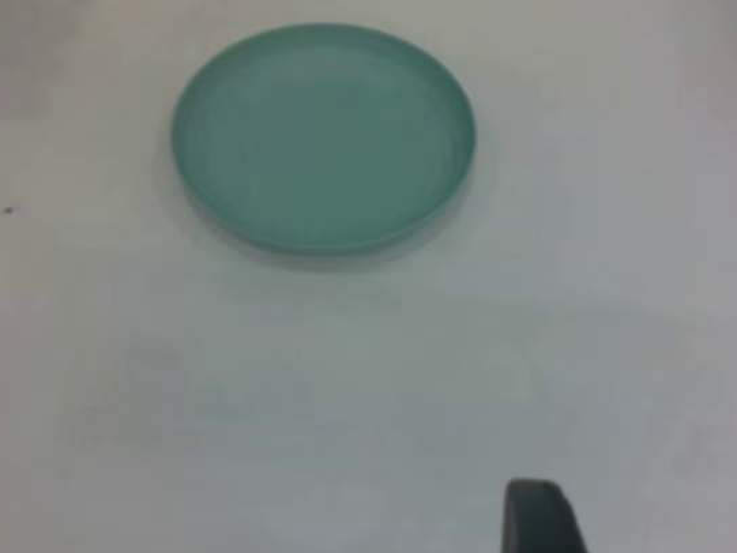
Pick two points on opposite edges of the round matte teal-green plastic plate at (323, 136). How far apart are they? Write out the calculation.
True size ≈ 20.3 cm
Edge pixels: (173, 139), (474, 139)
Apparent size = 474 - 173 = 301 px
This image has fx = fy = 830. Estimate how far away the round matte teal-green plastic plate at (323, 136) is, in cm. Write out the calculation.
Distance from the camera = focal length * true size / apparent size = 830 * 20.3 / 301 = 56.0 cm
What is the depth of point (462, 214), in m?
0.55
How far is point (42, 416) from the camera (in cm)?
47.3
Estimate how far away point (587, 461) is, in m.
0.46
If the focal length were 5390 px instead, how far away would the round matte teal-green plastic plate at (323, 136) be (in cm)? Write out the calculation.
Distance from the camera = focal length * true size / apparent size = 5390 * 20.3 / 301 = 363.5 cm
